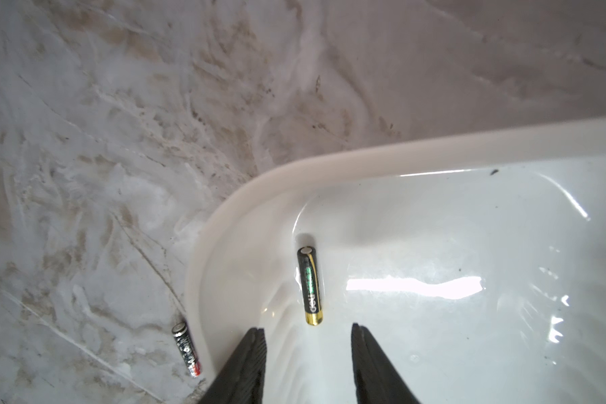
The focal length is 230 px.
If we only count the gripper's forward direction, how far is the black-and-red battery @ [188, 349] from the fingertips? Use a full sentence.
Counting only the direction the gripper points, the black-and-red battery @ [188, 349] is ahead of the jaw tips by 1.9 inches.
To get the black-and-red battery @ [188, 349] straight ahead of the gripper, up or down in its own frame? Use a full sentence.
In the gripper's own frame, the vertical direction toward the black-and-red battery @ [188, 349] is down.
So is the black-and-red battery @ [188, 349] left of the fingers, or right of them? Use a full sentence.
In the photo, the black-and-red battery @ [188, 349] is found to the left of the gripper.
